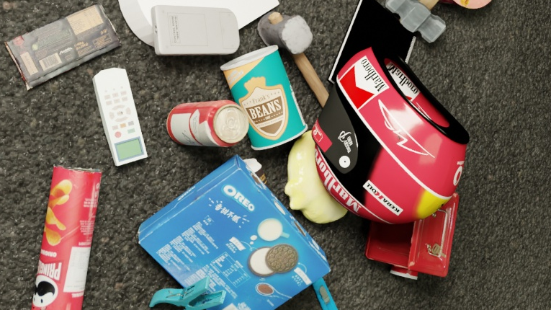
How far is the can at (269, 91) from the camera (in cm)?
108.7
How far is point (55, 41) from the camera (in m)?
0.959
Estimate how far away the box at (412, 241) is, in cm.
120.5
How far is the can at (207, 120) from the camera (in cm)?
99.4
